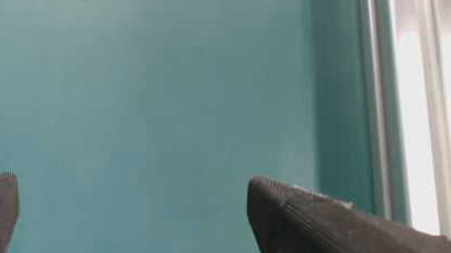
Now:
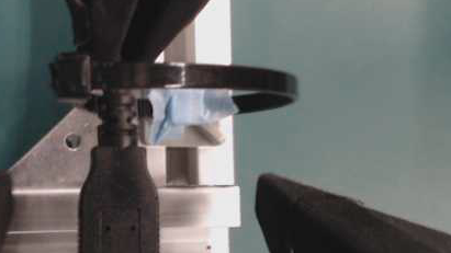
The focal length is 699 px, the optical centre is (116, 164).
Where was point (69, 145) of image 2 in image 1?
out of view
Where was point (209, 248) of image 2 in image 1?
out of view
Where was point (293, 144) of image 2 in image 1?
out of view
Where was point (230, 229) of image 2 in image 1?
out of view
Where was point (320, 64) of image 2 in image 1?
out of view
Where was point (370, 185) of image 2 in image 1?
out of view
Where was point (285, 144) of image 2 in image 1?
out of view
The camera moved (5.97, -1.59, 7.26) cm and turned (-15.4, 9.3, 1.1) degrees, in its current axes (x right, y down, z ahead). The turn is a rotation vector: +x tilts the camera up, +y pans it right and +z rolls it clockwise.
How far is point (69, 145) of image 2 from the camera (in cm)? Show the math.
Same point in image 1: out of view, so can't triangulate
Depth ≈ 17.9 cm
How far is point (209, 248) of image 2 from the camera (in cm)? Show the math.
Same point in image 1: out of view, so can't triangulate
Depth ≈ 18.3 cm
